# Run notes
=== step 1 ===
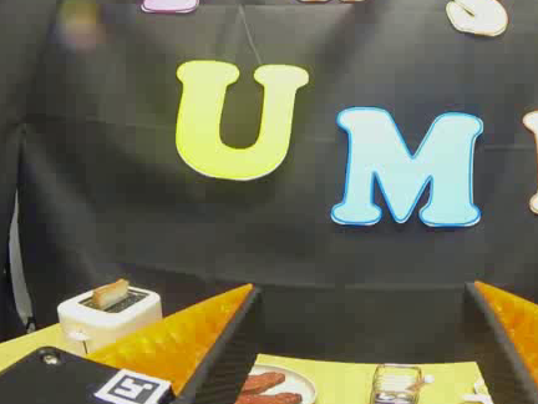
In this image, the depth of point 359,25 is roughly 88 cm.
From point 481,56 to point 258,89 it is 55 cm.
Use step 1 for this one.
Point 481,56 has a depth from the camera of 82 cm.
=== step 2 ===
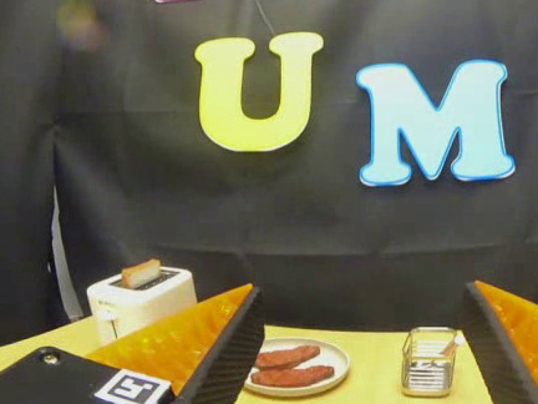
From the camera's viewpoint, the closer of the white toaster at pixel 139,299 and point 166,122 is the white toaster at pixel 139,299.
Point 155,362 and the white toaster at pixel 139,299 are 57 cm apart.
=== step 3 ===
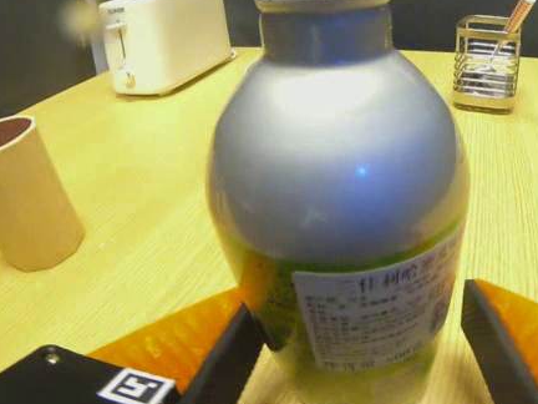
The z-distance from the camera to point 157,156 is 41 cm.
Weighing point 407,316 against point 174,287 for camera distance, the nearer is point 407,316.
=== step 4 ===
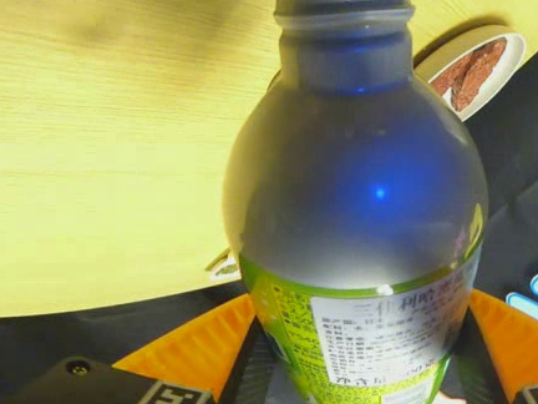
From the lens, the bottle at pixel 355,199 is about 8 cm away.
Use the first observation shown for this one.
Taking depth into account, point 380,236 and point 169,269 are 50 cm apart.
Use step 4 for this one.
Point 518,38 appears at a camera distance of 39 cm.
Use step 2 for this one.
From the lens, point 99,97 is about 107 cm away.
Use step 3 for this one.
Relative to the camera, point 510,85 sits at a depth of 35 cm.
